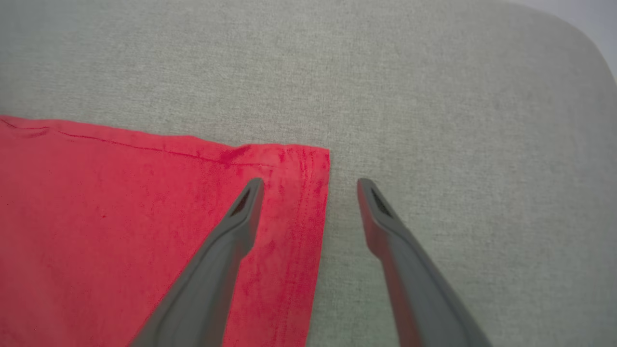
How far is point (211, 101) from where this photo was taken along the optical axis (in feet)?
0.574

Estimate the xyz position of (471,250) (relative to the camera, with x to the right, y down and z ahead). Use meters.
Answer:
(0.104, 0.050, 0.147)

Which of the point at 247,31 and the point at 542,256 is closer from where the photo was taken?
the point at 542,256

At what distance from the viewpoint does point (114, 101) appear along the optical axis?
0.174m

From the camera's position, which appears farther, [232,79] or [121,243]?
[232,79]

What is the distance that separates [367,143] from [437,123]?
57 mm

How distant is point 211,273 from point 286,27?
8.19 inches

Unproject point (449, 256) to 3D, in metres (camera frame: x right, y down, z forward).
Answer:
(0.089, 0.053, 0.145)

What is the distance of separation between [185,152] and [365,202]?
124 mm

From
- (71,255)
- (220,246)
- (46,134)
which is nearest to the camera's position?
(220,246)

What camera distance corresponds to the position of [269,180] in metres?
0.153

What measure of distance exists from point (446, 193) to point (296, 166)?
0.102 meters

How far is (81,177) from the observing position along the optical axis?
0.153 metres

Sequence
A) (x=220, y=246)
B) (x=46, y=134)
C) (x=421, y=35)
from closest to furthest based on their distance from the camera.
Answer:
(x=220, y=246)
(x=46, y=134)
(x=421, y=35)

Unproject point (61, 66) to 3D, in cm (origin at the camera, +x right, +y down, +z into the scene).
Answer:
(-20.5, -8.8, 18.6)

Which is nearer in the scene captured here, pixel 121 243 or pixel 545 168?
pixel 121 243

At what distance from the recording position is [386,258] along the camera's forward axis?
0.076 meters

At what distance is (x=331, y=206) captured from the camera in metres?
0.152

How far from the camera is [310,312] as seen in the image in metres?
0.133

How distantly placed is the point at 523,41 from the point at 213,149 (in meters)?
0.289

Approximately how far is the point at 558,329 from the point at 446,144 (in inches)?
5.32

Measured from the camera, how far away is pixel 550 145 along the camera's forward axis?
172 mm

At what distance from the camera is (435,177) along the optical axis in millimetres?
160
